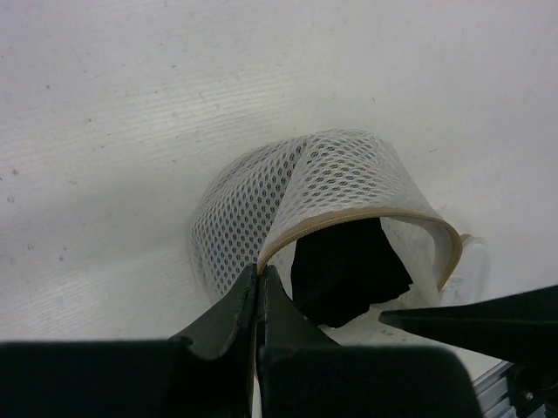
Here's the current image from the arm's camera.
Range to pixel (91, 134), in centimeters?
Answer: 21.3
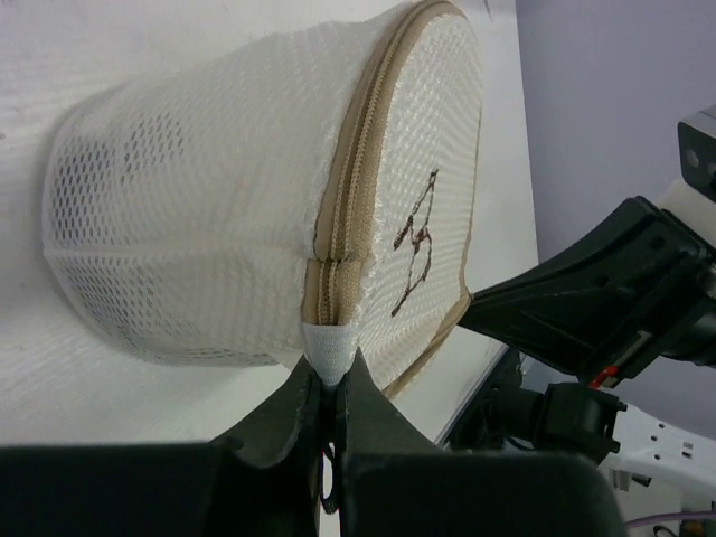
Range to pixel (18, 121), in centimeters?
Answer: 18.3
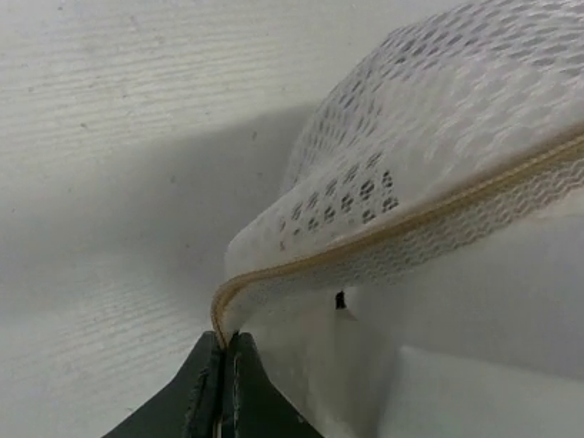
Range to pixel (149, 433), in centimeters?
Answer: 7.9
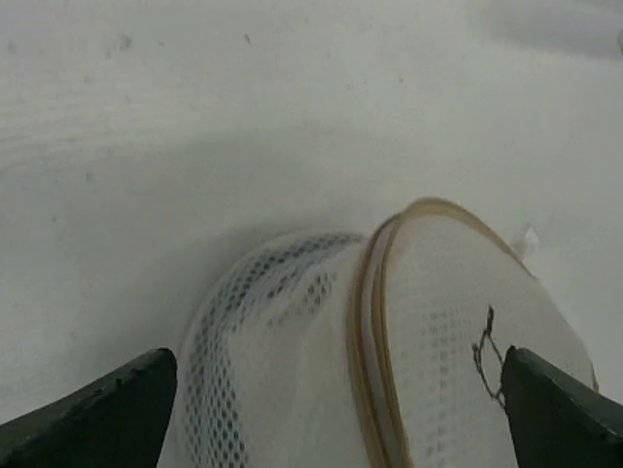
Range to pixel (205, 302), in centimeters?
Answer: 27.8
